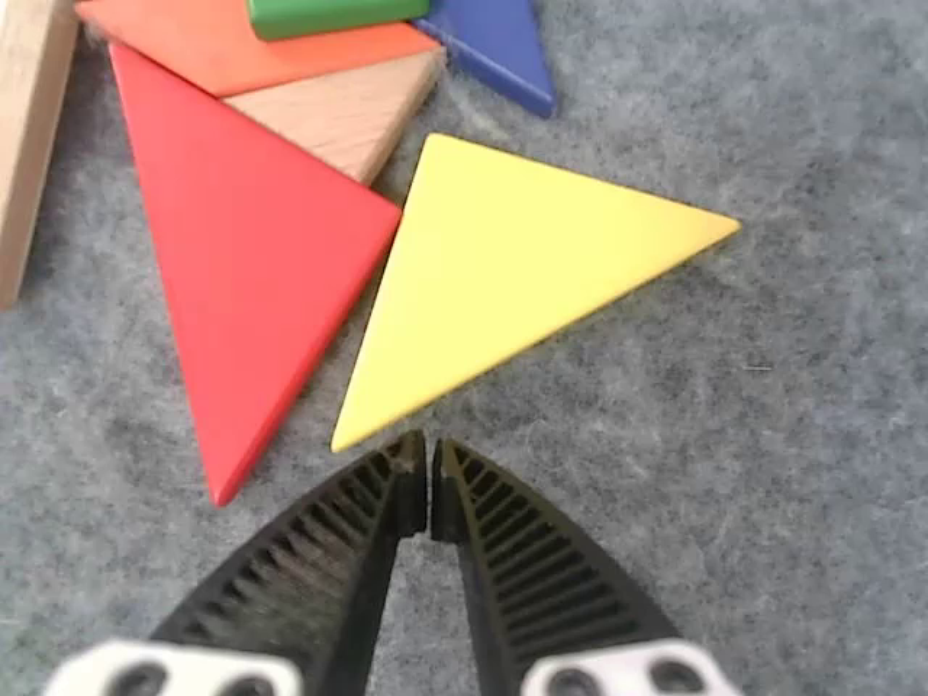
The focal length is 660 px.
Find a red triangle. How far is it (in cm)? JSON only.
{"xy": [271, 242], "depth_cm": 12.8}
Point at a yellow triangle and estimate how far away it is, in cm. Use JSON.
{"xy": [514, 245], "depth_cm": 13.2}
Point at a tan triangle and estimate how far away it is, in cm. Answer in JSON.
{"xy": [345, 116], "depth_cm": 13.5}
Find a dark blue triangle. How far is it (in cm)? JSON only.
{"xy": [487, 35], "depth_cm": 14.1}
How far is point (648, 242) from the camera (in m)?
0.133
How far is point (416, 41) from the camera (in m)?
0.135
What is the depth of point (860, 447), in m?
0.138
